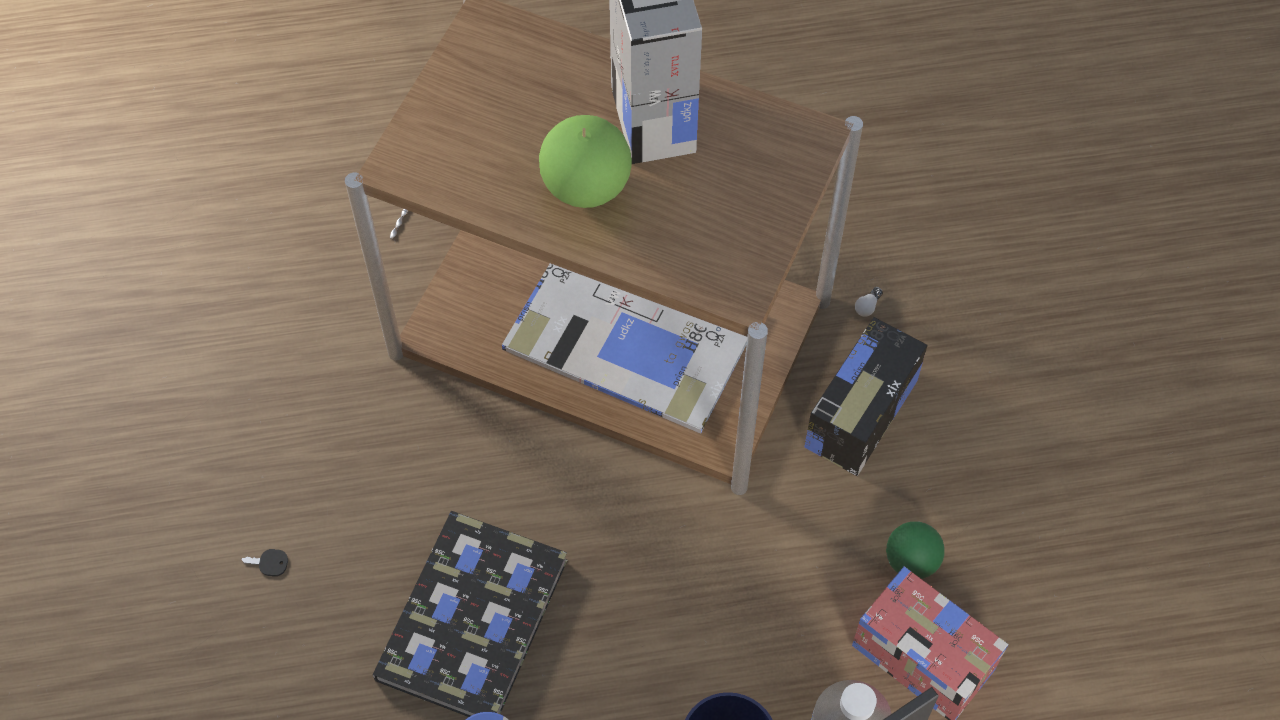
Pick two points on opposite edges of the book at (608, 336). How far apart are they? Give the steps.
Physical size ≈ 22.8 cm
Opposite edges: (527, 302), (724, 385)
Apparent size = √((724 - 527)² + (385 - 302)²) = 214 px
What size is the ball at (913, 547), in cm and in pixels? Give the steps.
Physical size ≈ 5.5 cm
Opposite edges: (888, 542), (943, 555)
Apparent size = √((943 - 888)² + (555 - 542)²) = 57 px
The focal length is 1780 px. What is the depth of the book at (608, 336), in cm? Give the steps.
Depth = focal length × physical size / apparent size = 1780 × 22.8 / 214 = 189.6 cm
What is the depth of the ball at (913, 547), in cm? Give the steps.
Depth = focal length × physical size / apparent size = 1780 × 5.5 / 57 = 171.8 cm
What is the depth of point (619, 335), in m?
1.861
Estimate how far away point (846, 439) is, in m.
1.762
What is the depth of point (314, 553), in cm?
177.1
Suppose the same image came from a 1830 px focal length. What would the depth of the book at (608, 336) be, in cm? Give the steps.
Depth = focal length × physical size / apparent size = 1830 × 22.8 / 214 = 195.0 cm
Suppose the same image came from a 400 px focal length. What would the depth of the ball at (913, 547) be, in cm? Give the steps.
Depth = focal length × physical size / apparent size = 400 × 5.5 / 57 = 38.6 cm
